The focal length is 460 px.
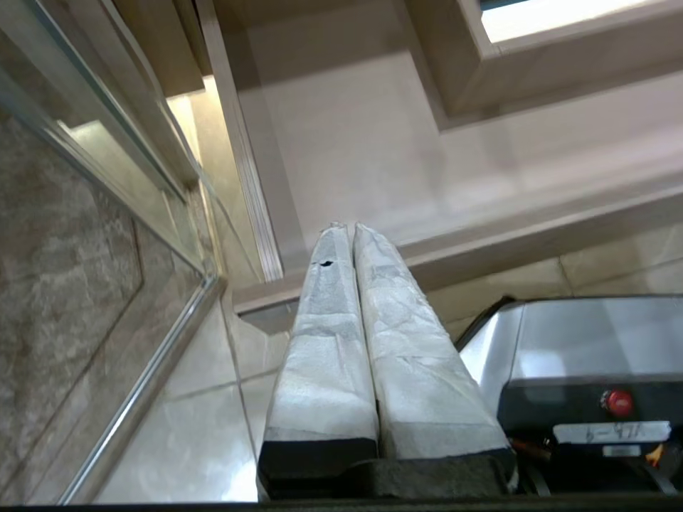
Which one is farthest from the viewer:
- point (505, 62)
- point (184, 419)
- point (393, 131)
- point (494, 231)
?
point (184, 419)

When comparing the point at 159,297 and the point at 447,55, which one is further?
the point at 159,297

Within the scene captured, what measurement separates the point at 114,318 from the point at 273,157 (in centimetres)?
38.6

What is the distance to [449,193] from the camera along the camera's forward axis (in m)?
0.54

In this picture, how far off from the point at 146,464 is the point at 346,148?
548mm

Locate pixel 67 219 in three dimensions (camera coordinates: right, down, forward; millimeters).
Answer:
(-465, -63, 731)

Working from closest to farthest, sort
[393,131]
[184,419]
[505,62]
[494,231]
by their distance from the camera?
[494,231], [505,62], [393,131], [184,419]

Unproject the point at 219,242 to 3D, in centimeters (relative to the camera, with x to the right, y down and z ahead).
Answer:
(-20.7, -2.5, 74.4)

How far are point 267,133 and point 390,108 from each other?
0.15 metres

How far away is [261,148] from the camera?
0.53 m

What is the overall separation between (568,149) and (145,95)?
1.675ft

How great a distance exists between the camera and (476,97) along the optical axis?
53.4 centimetres

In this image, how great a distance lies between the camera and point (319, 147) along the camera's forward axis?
542 mm

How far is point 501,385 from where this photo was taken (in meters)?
0.50

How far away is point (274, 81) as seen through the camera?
1.829 feet

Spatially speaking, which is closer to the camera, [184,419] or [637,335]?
[637,335]

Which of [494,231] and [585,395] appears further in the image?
[585,395]

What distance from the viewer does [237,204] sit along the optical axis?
2.571 feet

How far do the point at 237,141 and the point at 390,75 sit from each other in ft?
0.84

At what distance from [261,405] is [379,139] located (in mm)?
439

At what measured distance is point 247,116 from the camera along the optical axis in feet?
1.78

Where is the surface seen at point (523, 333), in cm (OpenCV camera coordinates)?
(20.5, 8.7, 52.7)

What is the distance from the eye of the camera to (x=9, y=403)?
0.64m
